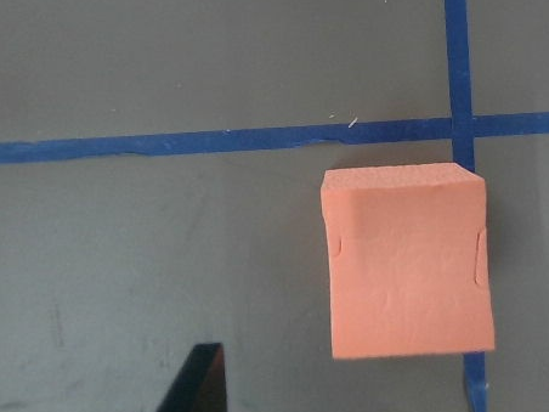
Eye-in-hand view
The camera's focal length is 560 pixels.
### Estimate how far the orange block sits to the left or right of the gripper tips.
Right by 0.7 cm

### up or down in the cam view to aim at the orange block
Up

### Quick check: fingertips to the orange block, along the approach axis, how far?
4.5 cm

